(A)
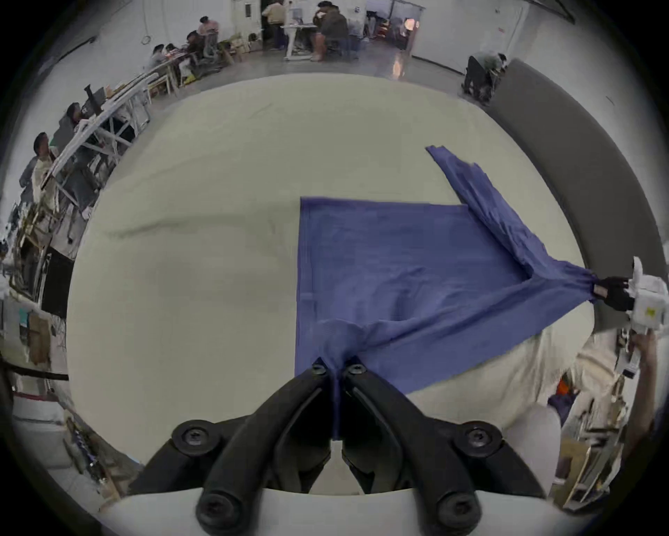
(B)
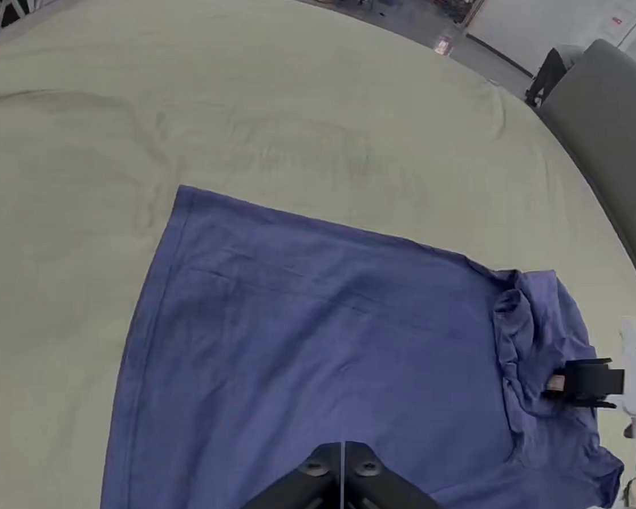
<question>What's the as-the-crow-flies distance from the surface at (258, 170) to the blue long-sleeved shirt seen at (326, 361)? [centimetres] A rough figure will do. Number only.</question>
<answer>23</answer>
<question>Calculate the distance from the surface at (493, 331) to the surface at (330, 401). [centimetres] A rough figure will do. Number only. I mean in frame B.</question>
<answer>22</answer>
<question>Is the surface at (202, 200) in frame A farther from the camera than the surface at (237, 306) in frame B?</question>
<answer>Yes.</answer>
